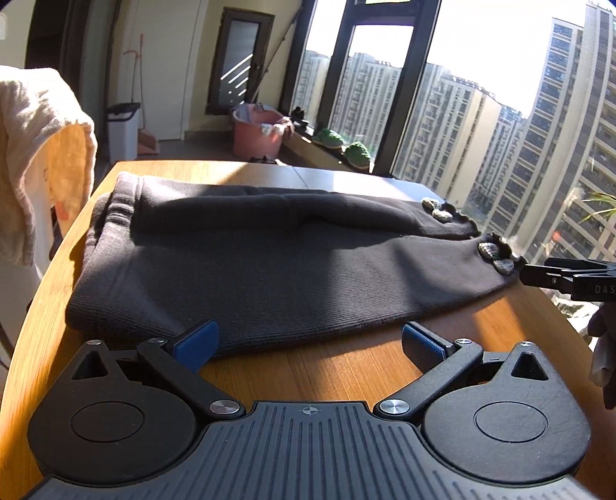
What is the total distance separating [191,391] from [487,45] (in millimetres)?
1509

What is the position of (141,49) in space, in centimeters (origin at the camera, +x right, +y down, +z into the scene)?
(-130.4, -158.9, 152.4)

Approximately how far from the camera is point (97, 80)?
140.9 cm

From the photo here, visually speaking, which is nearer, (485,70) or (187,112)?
(485,70)

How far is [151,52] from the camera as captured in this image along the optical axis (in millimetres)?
1587

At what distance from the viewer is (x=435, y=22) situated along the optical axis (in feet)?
3.215

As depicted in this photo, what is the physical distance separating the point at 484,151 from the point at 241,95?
205.9cm

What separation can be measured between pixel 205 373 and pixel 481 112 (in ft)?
4.529

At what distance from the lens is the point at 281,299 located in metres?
0.176

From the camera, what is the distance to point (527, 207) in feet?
3.103

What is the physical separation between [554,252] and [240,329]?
1.272 meters

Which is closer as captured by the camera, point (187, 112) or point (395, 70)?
point (395, 70)

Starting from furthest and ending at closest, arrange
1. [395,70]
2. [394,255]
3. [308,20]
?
[308,20] → [395,70] → [394,255]

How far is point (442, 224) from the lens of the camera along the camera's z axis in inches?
14.33

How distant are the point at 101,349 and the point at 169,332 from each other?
51mm

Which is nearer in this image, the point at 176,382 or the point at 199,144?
the point at 176,382

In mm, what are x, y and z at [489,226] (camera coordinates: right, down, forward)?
(802, -122, 1110)

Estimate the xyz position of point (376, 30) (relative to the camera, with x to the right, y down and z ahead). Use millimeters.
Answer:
(406, -1359, 1331)

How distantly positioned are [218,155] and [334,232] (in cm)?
194.4

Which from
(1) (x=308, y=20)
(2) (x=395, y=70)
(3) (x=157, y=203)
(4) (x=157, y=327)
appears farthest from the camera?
(1) (x=308, y=20)

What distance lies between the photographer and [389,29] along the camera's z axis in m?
1.243

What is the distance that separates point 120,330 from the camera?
114 millimetres

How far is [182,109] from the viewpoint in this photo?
202.6 cm
